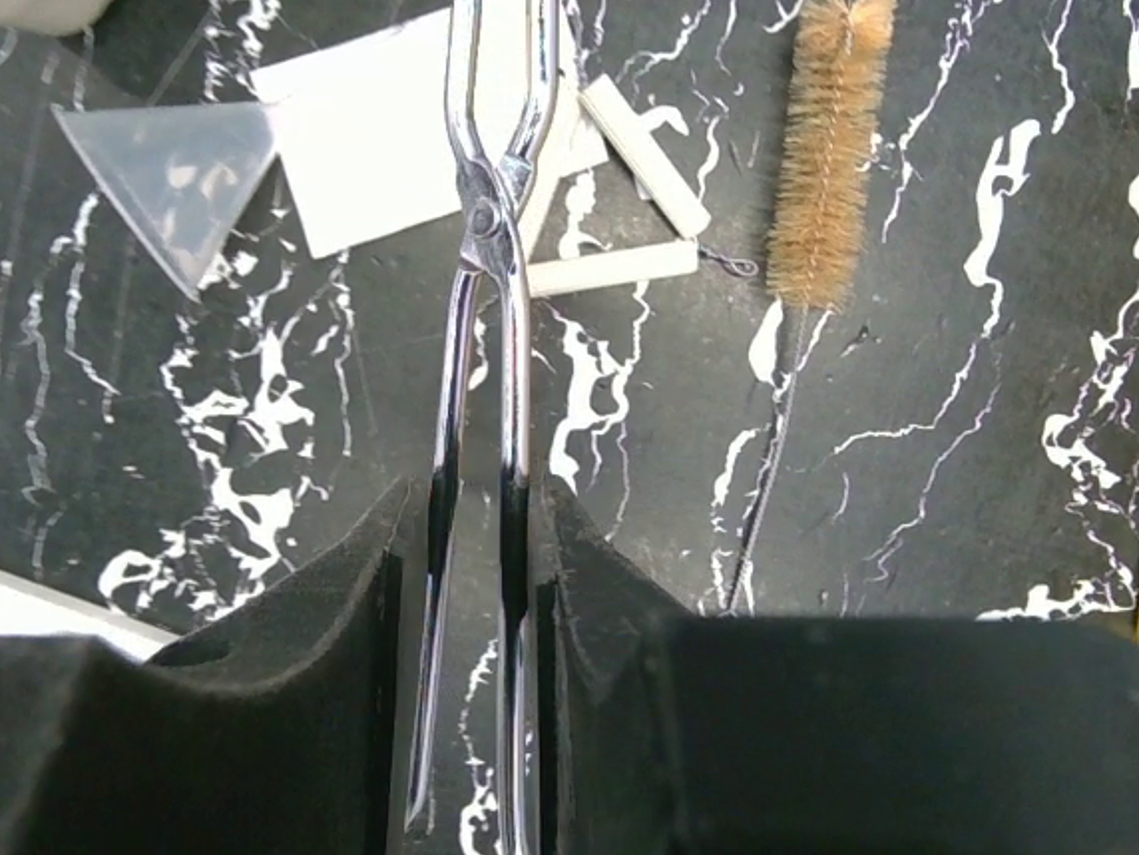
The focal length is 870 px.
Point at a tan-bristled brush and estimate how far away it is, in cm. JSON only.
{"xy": [835, 92], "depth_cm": 24.8}
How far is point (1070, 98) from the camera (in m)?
0.264
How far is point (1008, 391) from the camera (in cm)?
27.5
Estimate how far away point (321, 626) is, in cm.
8.1
